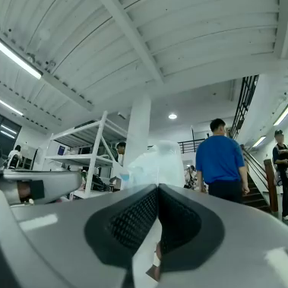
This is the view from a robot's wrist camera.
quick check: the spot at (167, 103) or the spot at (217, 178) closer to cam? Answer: the spot at (217, 178)
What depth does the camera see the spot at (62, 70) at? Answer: 1.72 m
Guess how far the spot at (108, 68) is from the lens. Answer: 1.66 m
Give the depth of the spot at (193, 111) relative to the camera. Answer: 6.26 m
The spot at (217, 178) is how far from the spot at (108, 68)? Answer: 2.19 m
